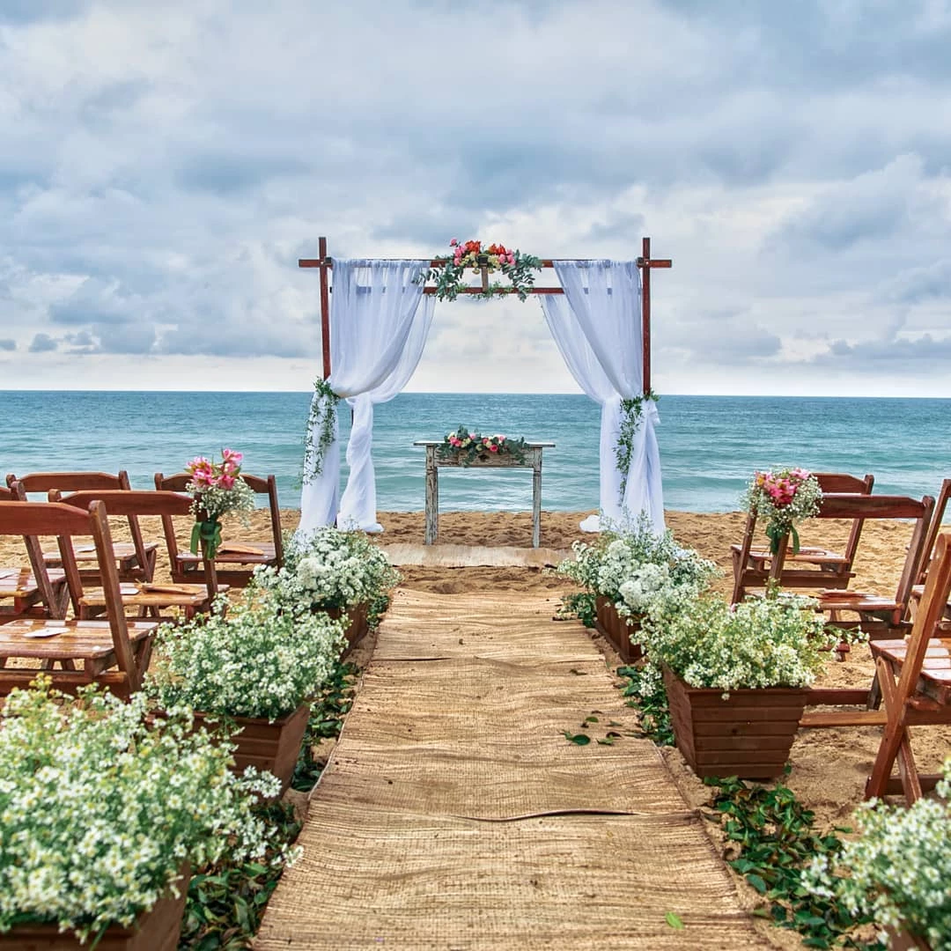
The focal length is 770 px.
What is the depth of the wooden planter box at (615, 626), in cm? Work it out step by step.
Opposite edges: (595, 599), (641, 656)
Physical size ≈ 39.0 cm
Size in the image = √((641 - 595)² + (656 - 599)²) = 73 px
Depth = focal length × physical size / size in the image = 770 × 39.0 / 73 = 411.4 cm
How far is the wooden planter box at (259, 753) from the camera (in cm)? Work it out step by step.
Opposite edges: (194, 725), (307, 725)
Physical size ≈ 34.4 cm
Size in the image = 307 - 194 = 113 px
Depth = focal length × physical size / size in the image = 770 × 34.4 / 113 = 234.4 cm
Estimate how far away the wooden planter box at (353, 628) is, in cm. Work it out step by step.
Opposite edges: (328, 609), (345, 656)
Physical size ≈ 26.5 cm
Size in the image = √((345 - 328)² + (656 - 609)²) = 50 px
Depth = focal length × physical size / size in the image = 770 × 26.5 / 50 = 408.1 cm
